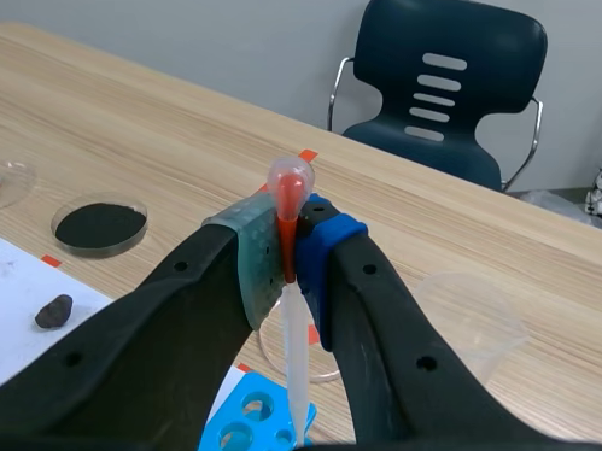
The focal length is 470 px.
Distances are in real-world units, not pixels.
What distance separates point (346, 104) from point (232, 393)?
46.58 inches

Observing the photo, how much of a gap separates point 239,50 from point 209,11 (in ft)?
0.399

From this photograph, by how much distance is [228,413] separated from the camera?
281 millimetres

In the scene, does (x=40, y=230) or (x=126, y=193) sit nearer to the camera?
(x=40, y=230)

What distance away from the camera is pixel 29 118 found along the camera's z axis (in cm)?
63.8

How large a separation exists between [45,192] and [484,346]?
1.544 ft

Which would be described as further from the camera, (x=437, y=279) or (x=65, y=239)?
(x=65, y=239)

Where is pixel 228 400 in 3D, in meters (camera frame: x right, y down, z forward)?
(-0.042, 0.104, 0.286)

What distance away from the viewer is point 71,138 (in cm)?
61.3

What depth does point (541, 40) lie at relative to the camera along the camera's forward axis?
39.59 inches

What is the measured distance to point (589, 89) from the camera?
57.11 inches

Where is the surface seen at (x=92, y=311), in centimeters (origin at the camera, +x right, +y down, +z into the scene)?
(-17.7, 7.3, 41.6)

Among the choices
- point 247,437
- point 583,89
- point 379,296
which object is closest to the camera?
point 379,296

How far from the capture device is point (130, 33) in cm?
118.8

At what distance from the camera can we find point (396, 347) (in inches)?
2.69

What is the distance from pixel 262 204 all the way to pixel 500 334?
0.284 m

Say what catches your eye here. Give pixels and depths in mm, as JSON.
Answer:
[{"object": "dropper", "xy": [292, 180], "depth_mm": 112}]

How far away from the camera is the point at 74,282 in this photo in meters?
0.438
